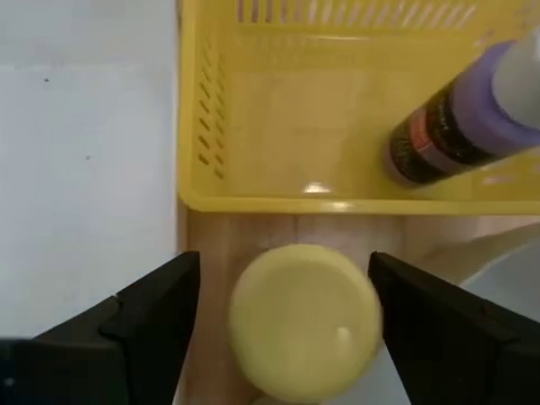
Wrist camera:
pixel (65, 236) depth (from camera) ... 16.8 cm.
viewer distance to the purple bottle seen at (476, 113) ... 11.4 cm.
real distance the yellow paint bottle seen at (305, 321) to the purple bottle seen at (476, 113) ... 8.7 cm.
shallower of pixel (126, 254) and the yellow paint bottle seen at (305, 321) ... The yellow paint bottle seen at (305, 321).
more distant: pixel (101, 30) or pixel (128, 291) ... Pixel (101, 30).
